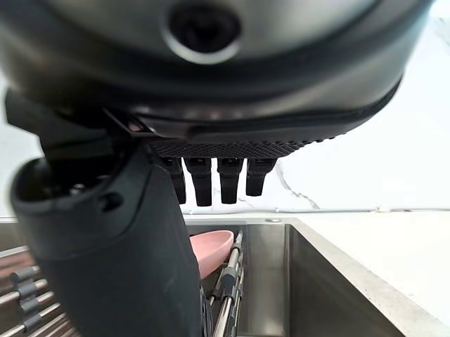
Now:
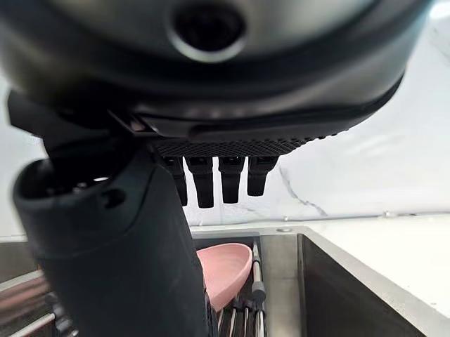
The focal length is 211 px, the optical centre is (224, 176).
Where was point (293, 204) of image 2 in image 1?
[286, 196]
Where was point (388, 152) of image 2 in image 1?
[385, 146]
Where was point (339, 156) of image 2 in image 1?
[334, 148]
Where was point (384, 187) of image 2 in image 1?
[378, 181]
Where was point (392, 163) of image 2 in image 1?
[388, 158]
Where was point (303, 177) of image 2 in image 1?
[297, 169]
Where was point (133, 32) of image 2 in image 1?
on the gripper
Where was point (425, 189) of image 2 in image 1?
[421, 185]
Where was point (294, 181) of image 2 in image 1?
[287, 173]
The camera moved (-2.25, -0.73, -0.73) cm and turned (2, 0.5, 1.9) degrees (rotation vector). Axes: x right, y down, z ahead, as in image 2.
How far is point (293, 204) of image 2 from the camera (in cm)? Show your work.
Match in image 1: (286, 196)
Lens distortion: small
Corrected for the turn = (286, 196) rotated by (-2, -0.5, -1.9) degrees = (285, 201)
Shift in x = 285 - 293 = -8 px, too small to triangulate
Depth ≈ 50.3 cm
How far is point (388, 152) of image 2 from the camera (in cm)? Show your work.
Match in image 1: (385, 146)
Lens distortion: small
Corrected for the turn = (385, 146) rotated by (-2, -0.5, -1.9) degrees = (380, 148)
Shift in x = 380 - 388 = -8 px, too small to triangulate
Depth ≈ 45.2 cm
